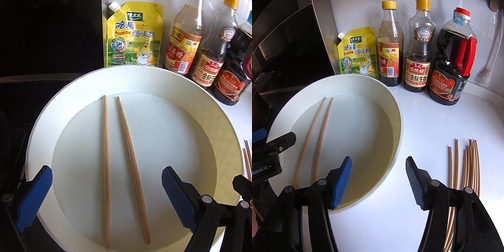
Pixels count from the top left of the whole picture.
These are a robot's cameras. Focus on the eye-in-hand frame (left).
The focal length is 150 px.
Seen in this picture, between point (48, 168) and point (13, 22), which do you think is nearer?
point (48, 168)

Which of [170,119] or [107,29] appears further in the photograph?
[107,29]

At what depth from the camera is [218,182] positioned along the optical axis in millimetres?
197

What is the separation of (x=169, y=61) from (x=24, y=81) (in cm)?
36.4

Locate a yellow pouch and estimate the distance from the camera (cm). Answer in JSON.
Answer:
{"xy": [133, 35], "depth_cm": 29.8}

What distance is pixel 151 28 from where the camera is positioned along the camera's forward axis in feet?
0.929

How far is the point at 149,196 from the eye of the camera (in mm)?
186

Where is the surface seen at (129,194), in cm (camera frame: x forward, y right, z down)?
(18.4, 0.6, 9.0)

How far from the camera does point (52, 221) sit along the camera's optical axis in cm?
12.2

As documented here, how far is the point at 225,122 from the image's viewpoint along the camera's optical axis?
0.675ft

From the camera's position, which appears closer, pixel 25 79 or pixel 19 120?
pixel 19 120

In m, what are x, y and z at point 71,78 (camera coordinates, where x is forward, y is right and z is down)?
(0.325, -0.126, -0.112)

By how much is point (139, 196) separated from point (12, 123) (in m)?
0.280

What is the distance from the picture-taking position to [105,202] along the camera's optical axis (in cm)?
17.4

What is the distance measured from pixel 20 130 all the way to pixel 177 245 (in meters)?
0.326

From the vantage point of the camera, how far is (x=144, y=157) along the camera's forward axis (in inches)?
8.49

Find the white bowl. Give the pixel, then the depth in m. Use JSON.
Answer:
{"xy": [48, 119], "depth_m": 0.186}

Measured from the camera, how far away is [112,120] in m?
0.244

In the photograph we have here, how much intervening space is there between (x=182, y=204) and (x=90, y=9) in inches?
11.53
